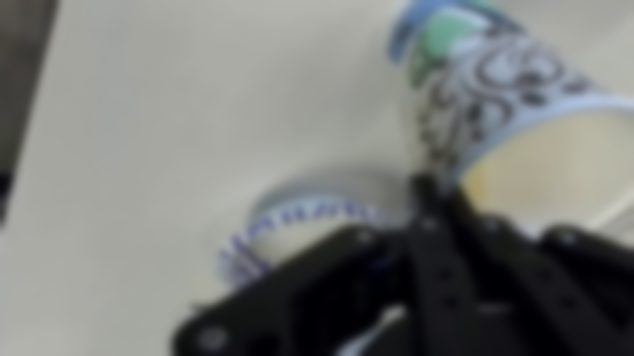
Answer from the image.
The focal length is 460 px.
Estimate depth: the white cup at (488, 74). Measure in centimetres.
14.8 cm
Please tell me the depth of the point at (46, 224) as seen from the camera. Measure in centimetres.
33.3 cm
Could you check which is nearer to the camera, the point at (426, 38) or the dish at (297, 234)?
the point at (426, 38)
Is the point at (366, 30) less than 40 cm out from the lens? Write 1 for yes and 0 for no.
1
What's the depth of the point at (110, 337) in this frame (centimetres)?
51.8 cm
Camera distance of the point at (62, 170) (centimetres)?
29.3 cm
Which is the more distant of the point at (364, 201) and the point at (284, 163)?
the point at (364, 201)
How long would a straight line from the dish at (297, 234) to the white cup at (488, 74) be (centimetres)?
28.4 cm
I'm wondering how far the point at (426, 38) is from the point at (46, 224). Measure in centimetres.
29.1 cm
